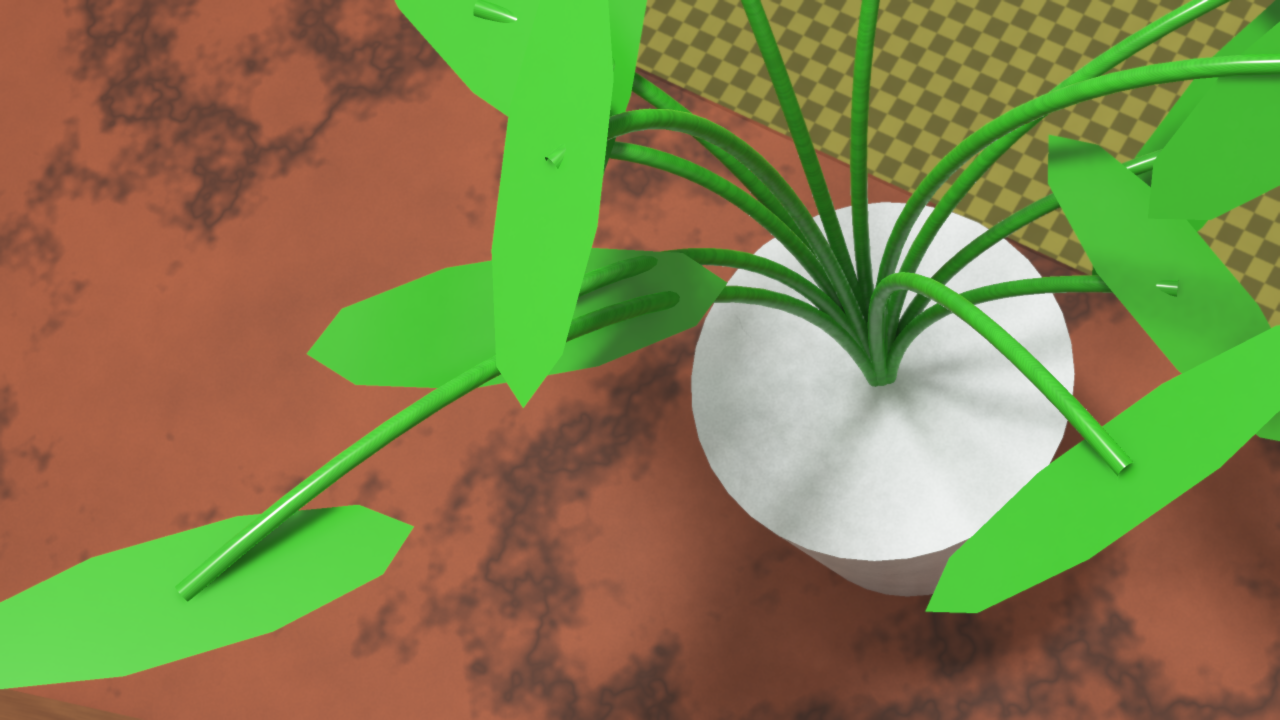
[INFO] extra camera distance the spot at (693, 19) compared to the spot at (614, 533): 837mm
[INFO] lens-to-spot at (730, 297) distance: 499mm
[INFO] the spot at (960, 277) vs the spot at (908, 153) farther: the spot at (908, 153)
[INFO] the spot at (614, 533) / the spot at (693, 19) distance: 888mm
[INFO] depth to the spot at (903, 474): 596mm
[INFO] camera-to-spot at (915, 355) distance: 607mm
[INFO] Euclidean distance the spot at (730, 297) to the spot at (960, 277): 133mm
